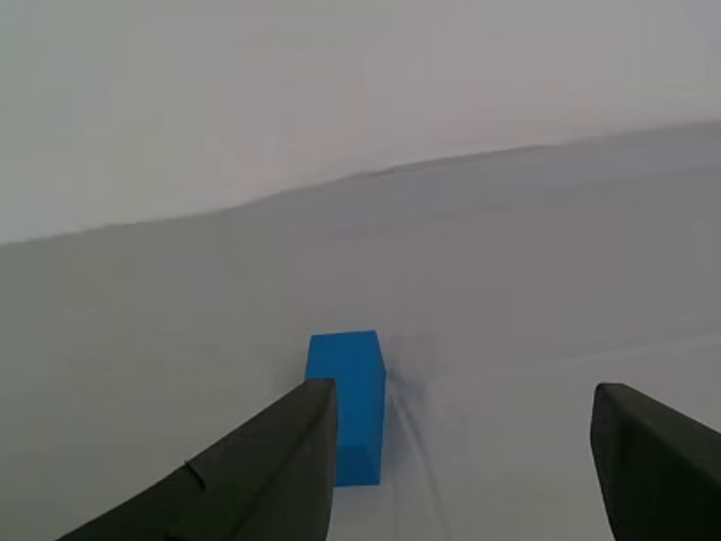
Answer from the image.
**Depth estimate for pixel (x=129, y=31), please.
[1] 98cm
[2] 50cm**
[2]

**Estimate the camera's range to pixel (x=657, y=117).
[1] 79cm
[2] 54cm**
[2]

**Give me the depth of pixel (x=693, y=507).
[1] 3cm
[2] 7cm**
[2]

**is pixel (x=101, y=504) nearer to camera compared to pixel (x=691, y=480)
[1] No
[2] Yes**
[1]

**Give me the depth of pixel (x=34, y=321).
[1] 24cm
[2] 53cm
[3] 11cm
[4] 115cm**
[2]

**Check whether the distance from the camera to pixel (x=42, y=176) is below 120cm.
[1] No
[2] Yes**
[2]

